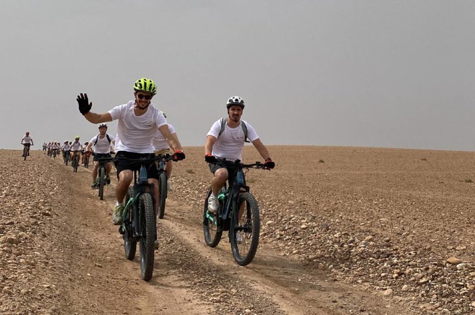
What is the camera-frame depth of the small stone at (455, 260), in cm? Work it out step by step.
Opposite edges: (447, 258), (461, 263)
Physical span across the line of sight ≈ 21.9 cm
Span in pixels = sqrt((461 - 447)^2 + (263 - 258)^2) = 15 px
Focal length ≈ 490 px
Depth = focal length * physical span / span in pixels = 490 * 21.9 / 15 = 715.4 cm
